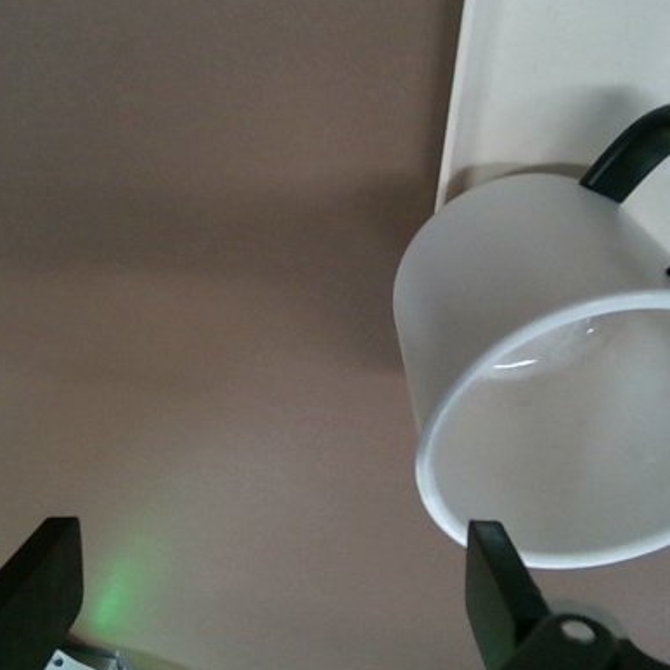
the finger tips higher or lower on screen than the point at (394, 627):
higher
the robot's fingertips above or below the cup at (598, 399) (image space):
below
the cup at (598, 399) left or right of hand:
right
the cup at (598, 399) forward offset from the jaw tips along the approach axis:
7 centimeters
